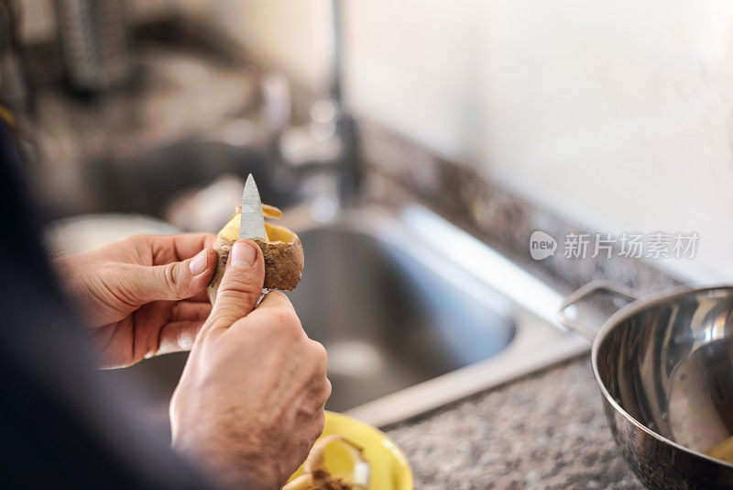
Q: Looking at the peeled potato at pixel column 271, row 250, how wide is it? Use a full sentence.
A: The real width of the peeled potato at pixel column 271, row 250 is roughly 6.0 cm.
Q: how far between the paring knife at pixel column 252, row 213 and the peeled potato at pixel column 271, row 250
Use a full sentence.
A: Going straight from the paring knife at pixel column 252, row 213 to the peeled potato at pixel column 271, row 250 covers 3.0 cm.
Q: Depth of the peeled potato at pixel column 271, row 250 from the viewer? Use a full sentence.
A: The depth at the peeled potato at pixel column 271, row 250 is 84.0 cm.
